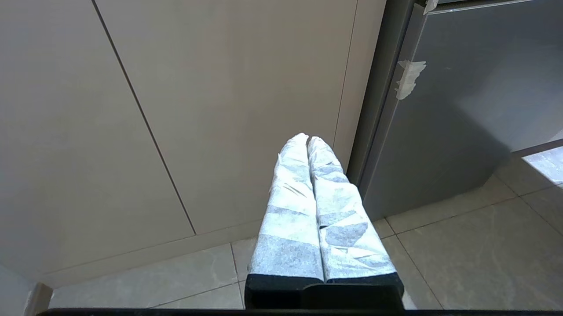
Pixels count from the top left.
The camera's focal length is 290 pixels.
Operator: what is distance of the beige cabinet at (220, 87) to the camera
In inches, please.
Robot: 22.2
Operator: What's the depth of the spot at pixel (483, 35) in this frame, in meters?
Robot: 0.562
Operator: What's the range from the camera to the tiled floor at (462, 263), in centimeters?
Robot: 101.9
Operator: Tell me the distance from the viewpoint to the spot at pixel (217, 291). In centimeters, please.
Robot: 92.3
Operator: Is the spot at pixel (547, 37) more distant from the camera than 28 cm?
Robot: yes
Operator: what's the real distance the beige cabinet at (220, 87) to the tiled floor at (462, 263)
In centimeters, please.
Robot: 103.0
